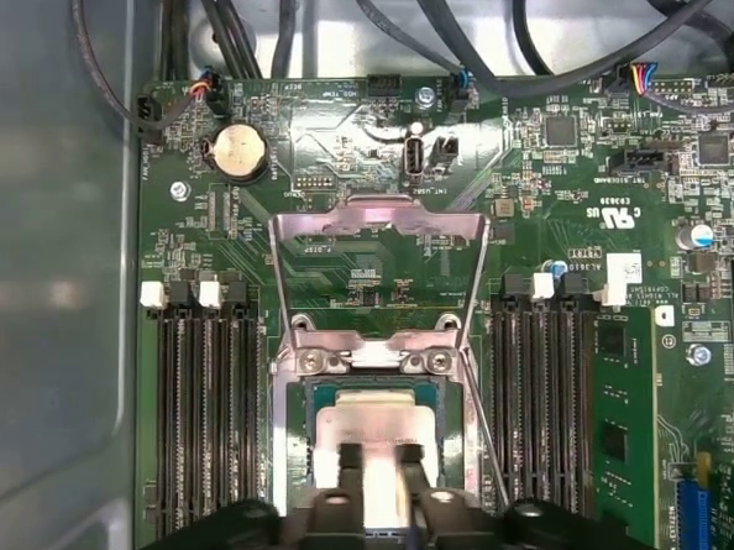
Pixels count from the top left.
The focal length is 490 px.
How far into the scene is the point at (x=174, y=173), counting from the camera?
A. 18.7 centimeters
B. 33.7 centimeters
A. 18.7 centimeters
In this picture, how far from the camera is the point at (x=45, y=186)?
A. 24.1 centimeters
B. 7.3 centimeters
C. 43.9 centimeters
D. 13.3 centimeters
D. 13.3 centimeters
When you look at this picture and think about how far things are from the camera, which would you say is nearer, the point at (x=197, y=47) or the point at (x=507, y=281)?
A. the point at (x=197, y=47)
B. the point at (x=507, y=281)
B. the point at (x=507, y=281)
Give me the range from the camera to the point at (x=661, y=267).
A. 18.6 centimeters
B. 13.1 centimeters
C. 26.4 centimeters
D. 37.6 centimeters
A. 18.6 centimeters
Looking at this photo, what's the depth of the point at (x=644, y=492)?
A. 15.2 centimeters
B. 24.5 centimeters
A. 15.2 centimeters
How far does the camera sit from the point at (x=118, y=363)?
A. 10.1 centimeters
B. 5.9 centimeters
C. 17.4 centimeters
C. 17.4 centimeters
